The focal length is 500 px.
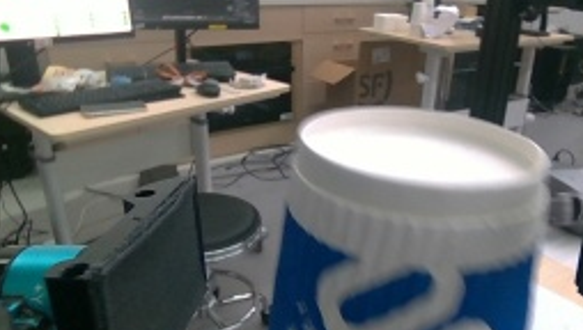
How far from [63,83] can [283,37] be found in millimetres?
1451

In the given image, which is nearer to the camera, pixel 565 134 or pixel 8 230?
pixel 8 230

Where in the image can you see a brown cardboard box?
(366, 81)

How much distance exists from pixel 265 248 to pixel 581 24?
172.20 inches

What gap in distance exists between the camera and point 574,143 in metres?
3.086

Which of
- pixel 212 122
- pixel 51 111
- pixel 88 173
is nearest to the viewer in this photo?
pixel 51 111

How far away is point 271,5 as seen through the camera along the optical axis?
2.716m

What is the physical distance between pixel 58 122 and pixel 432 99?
62.41 inches

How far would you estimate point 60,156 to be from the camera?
1732 mm

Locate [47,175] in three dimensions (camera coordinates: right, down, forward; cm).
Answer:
(-76.5, 3.6, 165.8)

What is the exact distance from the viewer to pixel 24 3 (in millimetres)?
1477

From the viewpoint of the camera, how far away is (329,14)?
2.906 meters

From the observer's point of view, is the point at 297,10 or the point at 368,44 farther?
the point at 297,10

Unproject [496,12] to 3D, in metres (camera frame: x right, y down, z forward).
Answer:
(0.550, -0.408, 1.301)

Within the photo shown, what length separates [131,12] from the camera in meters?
1.647

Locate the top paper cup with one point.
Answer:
(400,326)

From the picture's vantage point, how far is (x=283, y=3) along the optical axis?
274.2 cm

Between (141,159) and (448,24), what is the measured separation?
1.458 metres

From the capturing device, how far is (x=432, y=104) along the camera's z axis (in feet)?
7.544
